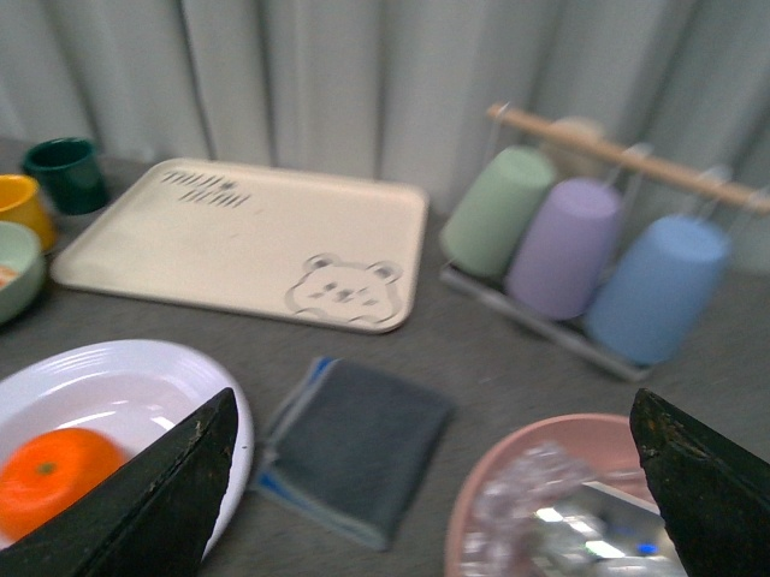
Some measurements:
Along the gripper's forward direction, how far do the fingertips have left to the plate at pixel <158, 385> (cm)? 22.0
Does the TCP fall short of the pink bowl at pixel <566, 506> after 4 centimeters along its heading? Yes
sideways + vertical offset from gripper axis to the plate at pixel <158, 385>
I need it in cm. left by 19.3, down by 18.7
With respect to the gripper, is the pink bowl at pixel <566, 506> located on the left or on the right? right
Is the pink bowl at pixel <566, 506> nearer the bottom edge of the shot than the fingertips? Yes
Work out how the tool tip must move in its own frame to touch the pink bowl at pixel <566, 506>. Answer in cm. right by 9.5, down by 17.2, forward by 9.9
